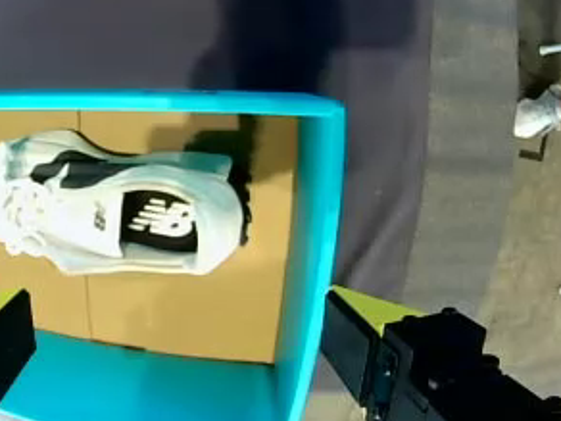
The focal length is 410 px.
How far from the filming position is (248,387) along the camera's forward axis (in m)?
0.41

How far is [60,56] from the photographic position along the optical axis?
327 millimetres

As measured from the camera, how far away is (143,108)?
22.0cm

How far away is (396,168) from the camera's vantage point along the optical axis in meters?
0.39

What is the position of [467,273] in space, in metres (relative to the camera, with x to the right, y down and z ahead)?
(0.221, 0.080, 0.437)

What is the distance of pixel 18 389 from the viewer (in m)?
0.32

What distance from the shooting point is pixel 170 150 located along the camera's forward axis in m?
0.36

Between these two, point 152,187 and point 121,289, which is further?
point 121,289

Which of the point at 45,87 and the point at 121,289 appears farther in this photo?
the point at 121,289

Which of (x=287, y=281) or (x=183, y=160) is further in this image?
(x=287, y=281)

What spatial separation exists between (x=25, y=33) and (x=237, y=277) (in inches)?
12.94

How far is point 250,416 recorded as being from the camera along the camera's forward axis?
36.5 cm

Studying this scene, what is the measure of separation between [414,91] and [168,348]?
14.59 inches

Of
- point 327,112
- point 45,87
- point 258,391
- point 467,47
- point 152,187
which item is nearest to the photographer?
point 327,112

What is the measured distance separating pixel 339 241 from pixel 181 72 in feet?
0.73

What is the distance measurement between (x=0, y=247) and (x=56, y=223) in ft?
0.56

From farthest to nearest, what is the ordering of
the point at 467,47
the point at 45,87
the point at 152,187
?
the point at 467,47, the point at 45,87, the point at 152,187

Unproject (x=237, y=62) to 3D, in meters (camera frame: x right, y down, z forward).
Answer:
(-0.036, -0.132, 0.346)

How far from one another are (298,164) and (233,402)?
244mm

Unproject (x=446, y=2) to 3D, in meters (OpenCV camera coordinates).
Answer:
(0.178, -0.192, 0.346)

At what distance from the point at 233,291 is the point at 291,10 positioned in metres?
0.28

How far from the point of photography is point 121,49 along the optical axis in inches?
13.06

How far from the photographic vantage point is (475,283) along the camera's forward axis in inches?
17.41
